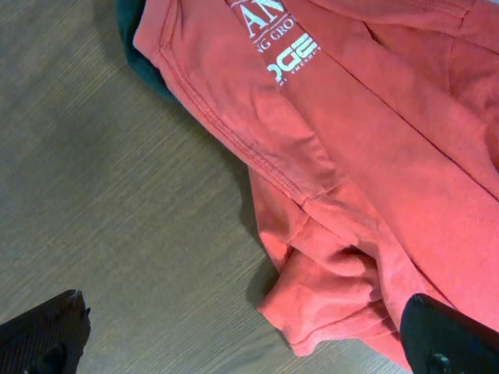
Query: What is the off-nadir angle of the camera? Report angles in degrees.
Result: 2
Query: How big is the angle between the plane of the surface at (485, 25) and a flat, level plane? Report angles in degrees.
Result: 7
